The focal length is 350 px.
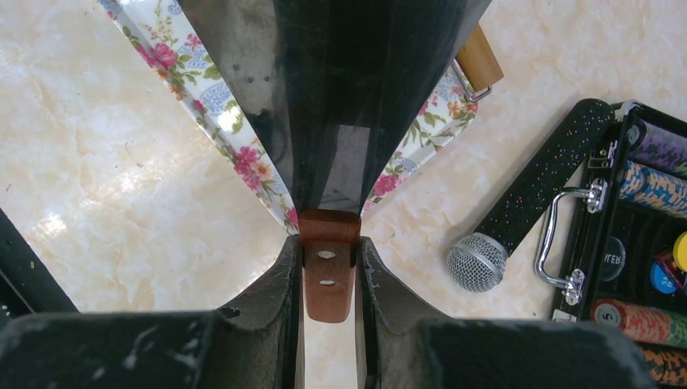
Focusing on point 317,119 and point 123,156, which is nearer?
point 317,119

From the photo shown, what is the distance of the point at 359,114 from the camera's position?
3.38 inches

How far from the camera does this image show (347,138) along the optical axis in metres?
0.092

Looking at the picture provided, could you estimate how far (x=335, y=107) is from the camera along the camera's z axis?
0.084 m

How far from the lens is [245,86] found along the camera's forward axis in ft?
0.266

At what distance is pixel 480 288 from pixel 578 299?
12.1 cm

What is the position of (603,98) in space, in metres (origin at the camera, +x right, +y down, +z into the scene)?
(0.289, -0.110, 0.386)

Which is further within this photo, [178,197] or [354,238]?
[178,197]

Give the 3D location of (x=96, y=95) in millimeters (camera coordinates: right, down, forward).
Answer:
(-184, -76, 257)

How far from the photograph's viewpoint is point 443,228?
1.121 feet

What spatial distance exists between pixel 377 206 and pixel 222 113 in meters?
0.154

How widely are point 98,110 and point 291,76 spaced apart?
252mm

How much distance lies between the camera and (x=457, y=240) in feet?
1.137

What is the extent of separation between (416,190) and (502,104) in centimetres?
12.8

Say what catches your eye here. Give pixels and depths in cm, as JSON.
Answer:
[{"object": "tray", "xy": [244, 158], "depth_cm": 28.5}, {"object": "microphone", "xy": [518, 207], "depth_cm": 32.5}]

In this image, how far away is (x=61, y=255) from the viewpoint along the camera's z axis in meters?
0.258

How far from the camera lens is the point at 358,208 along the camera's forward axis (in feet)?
0.390

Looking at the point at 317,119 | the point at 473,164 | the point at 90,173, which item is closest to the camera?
the point at 317,119
